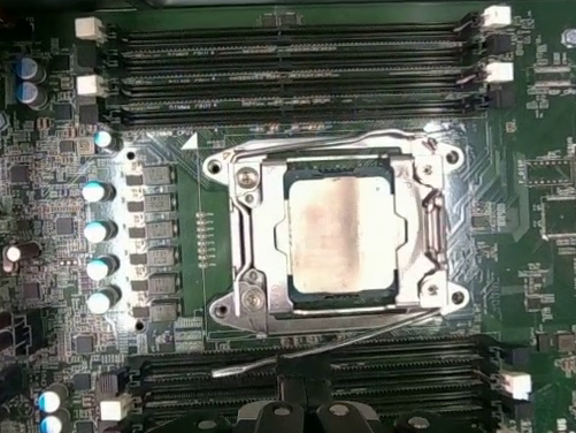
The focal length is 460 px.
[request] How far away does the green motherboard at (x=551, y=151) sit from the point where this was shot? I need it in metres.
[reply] Approx. 0.189 metres.
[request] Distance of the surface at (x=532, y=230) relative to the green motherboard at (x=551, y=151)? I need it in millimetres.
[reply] Approx. 34 millimetres.
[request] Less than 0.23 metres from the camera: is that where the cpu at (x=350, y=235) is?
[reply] Yes.
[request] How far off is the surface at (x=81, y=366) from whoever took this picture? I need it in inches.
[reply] Approx. 7.0 inches.
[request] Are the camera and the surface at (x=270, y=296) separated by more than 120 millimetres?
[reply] Yes.
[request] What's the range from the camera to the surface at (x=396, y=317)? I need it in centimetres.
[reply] Approx. 18.3 centimetres.
